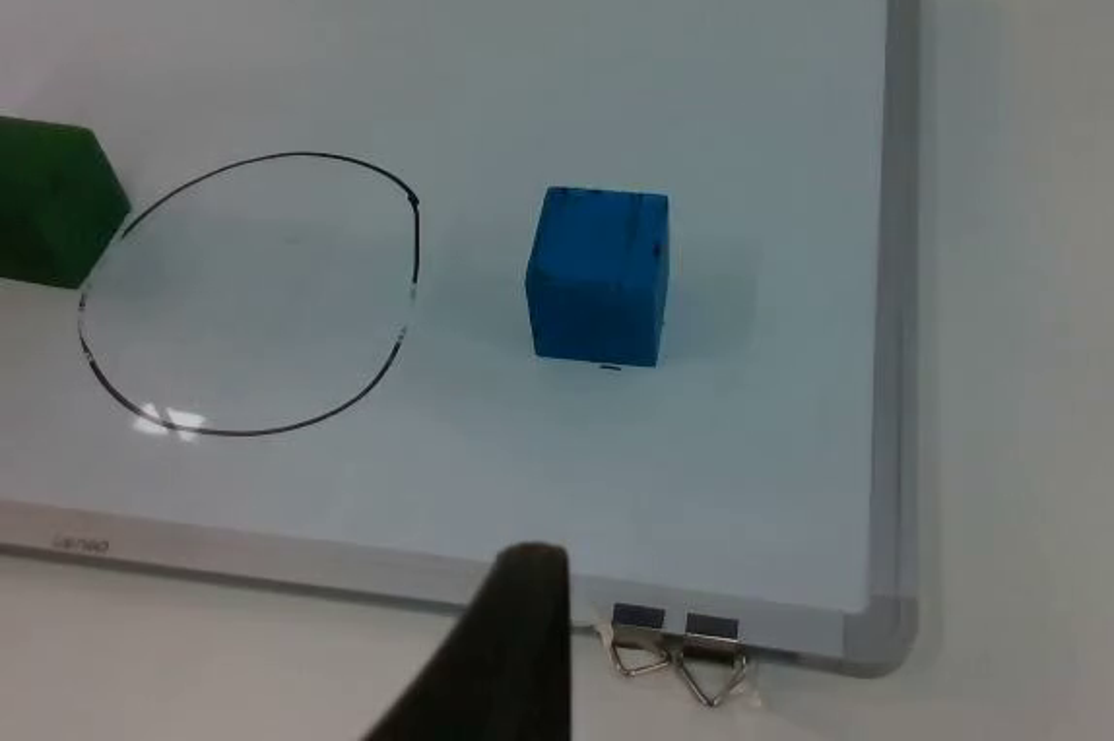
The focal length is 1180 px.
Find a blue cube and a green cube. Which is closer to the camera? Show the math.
Blue cube: pixel (598, 278), depth ≈ 43.5 cm
Green cube: pixel (53, 204), depth ≈ 48.9 cm
Comparison: 43.5 < 48.9
Answer: blue cube
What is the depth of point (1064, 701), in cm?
38.3
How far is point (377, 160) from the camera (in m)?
0.556
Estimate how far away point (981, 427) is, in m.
0.452
